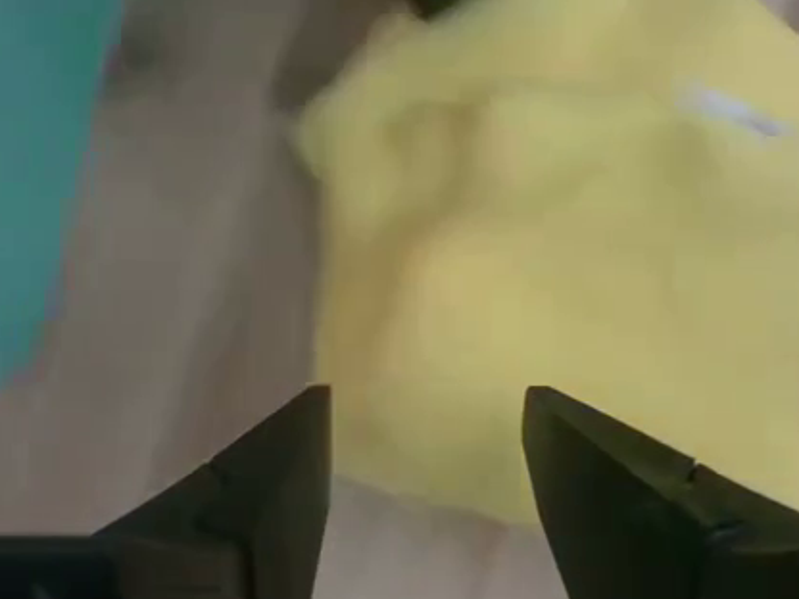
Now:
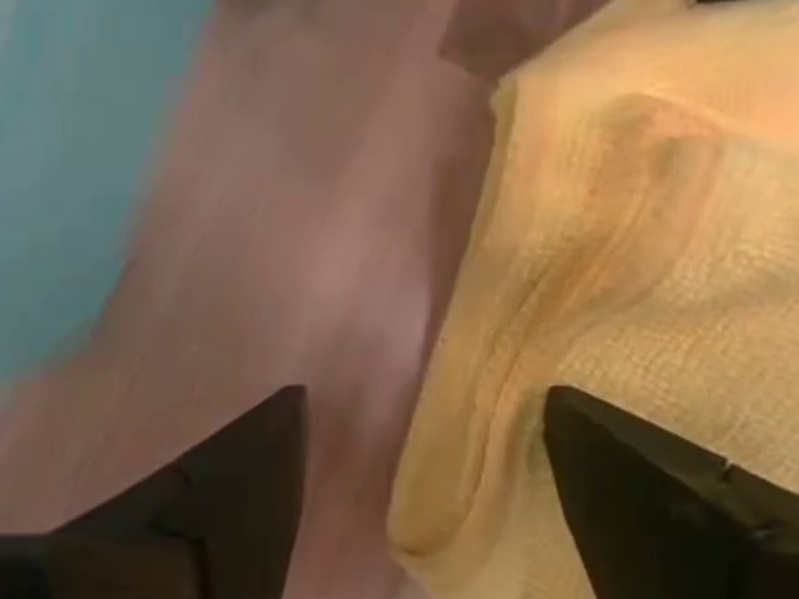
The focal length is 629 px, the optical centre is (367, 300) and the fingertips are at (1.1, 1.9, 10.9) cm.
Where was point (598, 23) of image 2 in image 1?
[364, 52]
